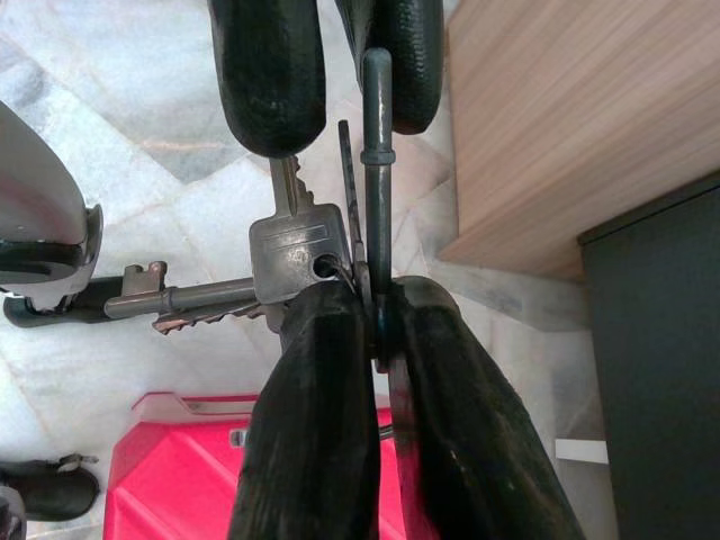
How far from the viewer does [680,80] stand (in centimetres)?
46.1

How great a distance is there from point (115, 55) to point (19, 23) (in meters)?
0.150

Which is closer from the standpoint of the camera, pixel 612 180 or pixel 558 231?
pixel 612 180

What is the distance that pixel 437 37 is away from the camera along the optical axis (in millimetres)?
82

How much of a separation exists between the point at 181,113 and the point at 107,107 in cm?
12.0

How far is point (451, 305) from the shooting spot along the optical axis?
80mm

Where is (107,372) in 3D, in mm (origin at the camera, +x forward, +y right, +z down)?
(657, -364, 156)

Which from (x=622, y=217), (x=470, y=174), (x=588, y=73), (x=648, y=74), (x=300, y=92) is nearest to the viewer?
(x=300, y=92)

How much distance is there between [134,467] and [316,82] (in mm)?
328

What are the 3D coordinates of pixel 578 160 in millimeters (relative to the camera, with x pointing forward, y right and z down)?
(587, 286, -137)

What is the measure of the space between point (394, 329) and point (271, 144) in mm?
39

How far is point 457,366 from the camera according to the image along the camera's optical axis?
0.213ft

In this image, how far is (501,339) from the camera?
91.3 centimetres

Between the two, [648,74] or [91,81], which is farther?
[91,81]

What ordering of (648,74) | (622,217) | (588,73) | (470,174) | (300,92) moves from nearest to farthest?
(300,92) → (648,74) → (588,73) → (622,217) → (470,174)

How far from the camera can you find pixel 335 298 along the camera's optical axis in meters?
0.079

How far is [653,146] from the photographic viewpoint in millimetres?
547

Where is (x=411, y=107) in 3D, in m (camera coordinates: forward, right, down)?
(0.086, 0.010, -0.030)

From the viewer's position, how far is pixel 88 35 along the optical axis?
80.9cm

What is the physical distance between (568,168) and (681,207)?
0.540ft

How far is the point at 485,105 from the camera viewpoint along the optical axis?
826 millimetres

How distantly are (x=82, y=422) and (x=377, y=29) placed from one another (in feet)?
2.363

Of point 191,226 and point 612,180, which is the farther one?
point 191,226
